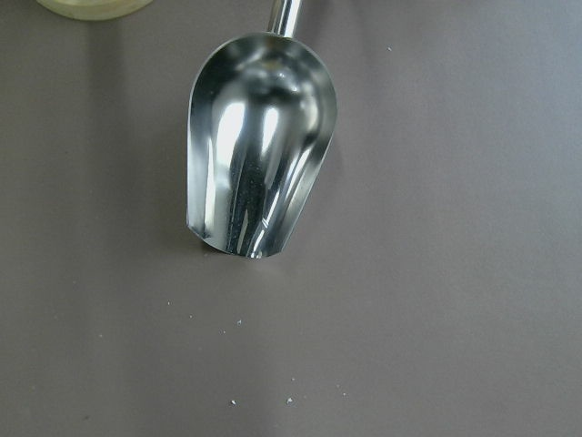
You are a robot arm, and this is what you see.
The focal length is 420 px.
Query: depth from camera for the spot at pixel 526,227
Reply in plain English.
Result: The distance from the camera to the spot at pixel 526,227 is 29.6 centimeters.
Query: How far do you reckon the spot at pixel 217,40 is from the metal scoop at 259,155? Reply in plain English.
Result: Between the spot at pixel 217,40 and the metal scoop at 259,155, the distance is 10.4 centimeters.
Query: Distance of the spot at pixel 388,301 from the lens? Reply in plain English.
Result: The distance from the camera to the spot at pixel 388,301 is 29.6 centimeters.
